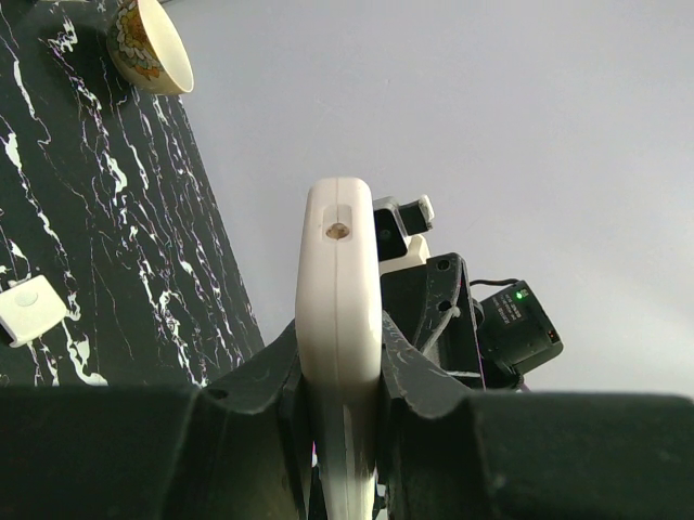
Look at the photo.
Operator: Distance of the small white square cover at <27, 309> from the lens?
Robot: 27.7 centimetres or so.
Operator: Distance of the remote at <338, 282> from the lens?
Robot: 8.3 centimetres or so.
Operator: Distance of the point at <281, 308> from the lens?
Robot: 78.7 centimetres or so.
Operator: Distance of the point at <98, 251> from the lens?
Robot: 37.1 centimetres or so.
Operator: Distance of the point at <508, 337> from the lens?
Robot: 31.8 centimetres or so.
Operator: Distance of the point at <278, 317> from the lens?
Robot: 78.9 centimetres or so.
